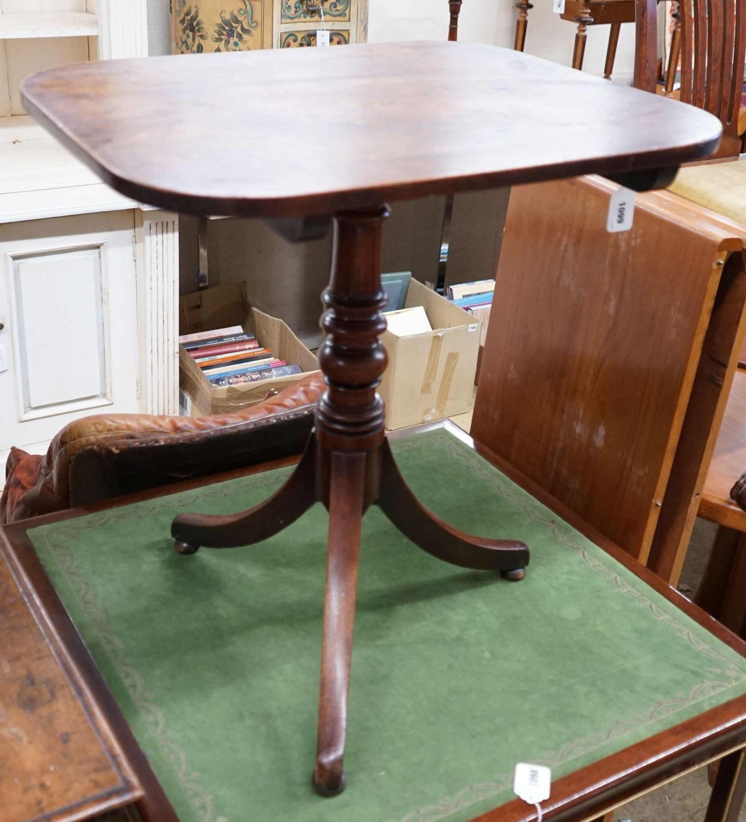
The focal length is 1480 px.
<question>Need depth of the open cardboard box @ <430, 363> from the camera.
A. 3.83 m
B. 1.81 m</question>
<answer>A. 3.83 m</answer>
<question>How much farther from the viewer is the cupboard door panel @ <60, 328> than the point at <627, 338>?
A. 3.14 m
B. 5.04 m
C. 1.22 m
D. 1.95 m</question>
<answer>C. 1.22 m</answer>
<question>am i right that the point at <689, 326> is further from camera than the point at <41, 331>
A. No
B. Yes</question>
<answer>A. No</answer>
